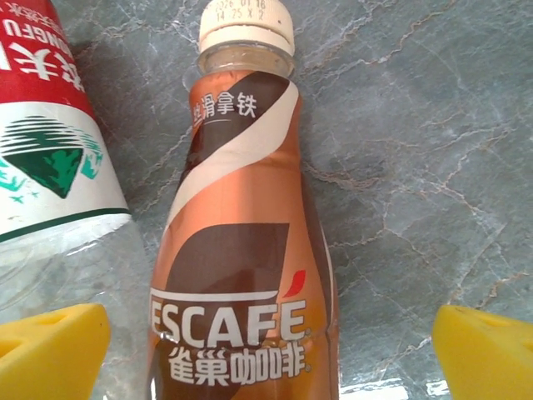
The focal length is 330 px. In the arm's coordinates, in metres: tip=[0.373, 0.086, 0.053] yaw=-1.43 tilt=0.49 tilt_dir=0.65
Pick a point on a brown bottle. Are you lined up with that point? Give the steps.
Brown bottle: at (242, 250)
Where the gripper would land: (271, 319)
Offset right in the image ≈ -0.004 m
Offset up in the image ≈ 0.023 m
Image right, in the arm's axes = (cos(yaw), sin(yaw)) = (cos(-1.43), sin(-1.43)) = (0.140, -0.990)
Image up, in the arm's axes = (-sin(yaw), cos(yaw)) = (0.990, 0.140)
Move = offset right * image right + offset up * image up = -0.004 * (0.140, -0.990) + 0.023 * (0.990, 0.140) = (0.022, 0.007) m
Goal = tip + move = (0.373, 0.086) + (0.022, 0.007) = (0.395, 0.093) m
Length of the move = sqrt(0.022^2 + 0.007^2) = 0.023 m
Lined up (within 0.02 m)? 0.023 >= 0.02, so no
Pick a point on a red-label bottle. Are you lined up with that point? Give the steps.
Red-label bottle: at (50, 126)
Where the gripper would land: (271, 319)
Offset right in the image ≈ -0.072 m
Offset up in the image ≈ 0.058 m
Image right, in the arm's axes = (cos(yaw), sin(yaw)) = (cos(-1.43), sin(-1.43)) = (0.140, -0.990)
Image up, in the arm's axes = (-sin(yaw), cos(yaw)) = (0.990, 0.140)
Move = offset right * image right + offset up * image up = -0.072 * (0.140, -0.990) + 0.058 * (0.990, 0.140) = (0.047, 0.079) m
Goal = tip + move = (0.373, 0.086) + (0.047, 0.079) = (0.420, 0.165) m
Length of the move = sqrt(0.047^2 + 0.079^2) = 0.092 m
Lined up (within 0.02 m)? 0.092 >= 0.02, so no
